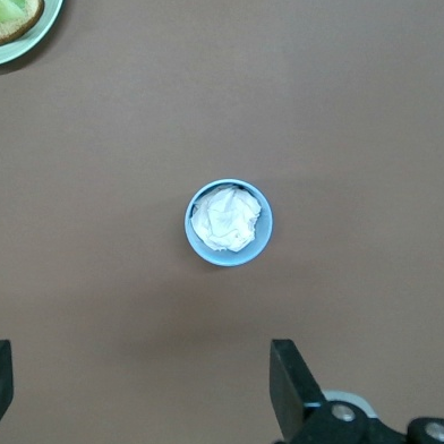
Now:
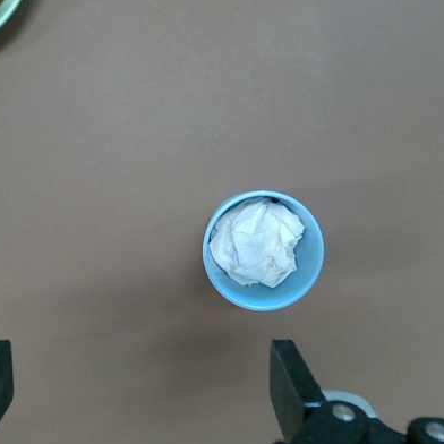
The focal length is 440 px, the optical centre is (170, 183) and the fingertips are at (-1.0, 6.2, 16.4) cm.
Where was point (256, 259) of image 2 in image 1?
[225, 231]
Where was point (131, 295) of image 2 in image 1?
[129, 258]
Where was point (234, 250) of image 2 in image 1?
[209, 224]
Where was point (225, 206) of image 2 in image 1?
[203, 189]
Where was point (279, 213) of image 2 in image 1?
[243, 197]
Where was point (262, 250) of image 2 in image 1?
[230, 224]
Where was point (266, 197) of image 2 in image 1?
[235, 184]
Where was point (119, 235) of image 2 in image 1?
[121, 211]
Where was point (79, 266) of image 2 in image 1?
[88, 235]
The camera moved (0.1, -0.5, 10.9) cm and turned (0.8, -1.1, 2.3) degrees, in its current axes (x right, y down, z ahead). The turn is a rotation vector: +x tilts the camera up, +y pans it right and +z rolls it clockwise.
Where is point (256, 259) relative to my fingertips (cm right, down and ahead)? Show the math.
Match in image 1: (225, 231)
Lens distortion: small
Without the rotation = (225, 231) rotated by (-0.8, 1.1, -2.3) degrees = (236, 235)
Shift in y = 235 - 259 = -24 px
Pixels from centre = 235 - 183 = 52 px
Depth = (focal length * move down - pixels from centre * move ahead) / shift = (440 * (-0.5) - 52 * 10.9) / (-24) = (-220 - 566.8) / (-24) = -786.8 / (-24) = 32.8 cm
Right of the camera = (x - centre x) * depth / focal length = (256 - 170) * 32.8 / 440 = 6.4 cm
Down from the camera = (y - centre y) * depth / focal length = (259 - 183) * 32.8 / 440 = 5.7 cm
Offset = (right, down, depth) - fingertips = (6.4, 5.7, 32.8) - (-1.0, 6.2, 16.4) = (7.4, -0.5, 16.4) cm
Would the fingertips close on that exact spot? no
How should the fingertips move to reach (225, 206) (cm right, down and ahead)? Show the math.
Match in image 1: (203, 189)
Lens distortion: small, but the point shifts too little to triangulate reliably
Depth ~ 28.6 cm
Right of the camera = (x - centre x) * depth / focal length = (225 - 170) * 28.6 / 440 = 3.6 cm
Down from the camera = (y - centre y) * depth / focal length = (206 - 183) * 28.6 / 440 = 1.5 cm
Offset = (right, down, depth) - fingertips = (3.6, 1.5, 28.6) - (-1.0, 6.2, 16.4) = (4.6, -4.7, 12.2) cm
Would the fingertips close on that exact spot? no
